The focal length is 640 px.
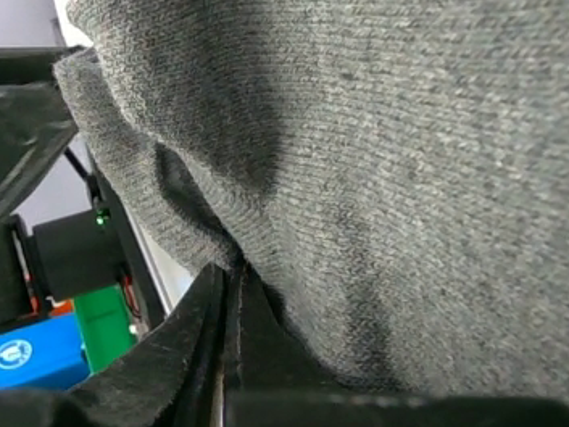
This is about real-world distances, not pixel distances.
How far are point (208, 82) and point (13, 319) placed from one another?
0.389 metres

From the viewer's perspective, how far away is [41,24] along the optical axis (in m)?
0.649

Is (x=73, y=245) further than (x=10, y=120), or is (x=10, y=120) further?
(x=73, y=245)

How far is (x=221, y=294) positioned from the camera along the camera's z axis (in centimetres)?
12.2

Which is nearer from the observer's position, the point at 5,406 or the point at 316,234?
the point at 5,406

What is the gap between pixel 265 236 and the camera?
122 mm

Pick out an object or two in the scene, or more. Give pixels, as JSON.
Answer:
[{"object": "fabric", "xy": [452, 91]}]

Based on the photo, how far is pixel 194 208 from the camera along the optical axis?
142mm

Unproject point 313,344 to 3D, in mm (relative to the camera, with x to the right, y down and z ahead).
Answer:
(5, 24, 117)

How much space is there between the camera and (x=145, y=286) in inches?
16.77

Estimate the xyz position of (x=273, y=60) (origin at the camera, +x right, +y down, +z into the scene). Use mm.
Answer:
(-2, -24, 97)

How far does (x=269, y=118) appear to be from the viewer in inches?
4.15

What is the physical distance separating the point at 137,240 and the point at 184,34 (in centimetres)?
36.3

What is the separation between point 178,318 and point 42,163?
0.260ft

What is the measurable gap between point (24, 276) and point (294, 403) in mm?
465

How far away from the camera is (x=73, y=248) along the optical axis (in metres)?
0.460

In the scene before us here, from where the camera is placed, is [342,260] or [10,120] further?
[10,120]

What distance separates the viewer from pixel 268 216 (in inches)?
4.70
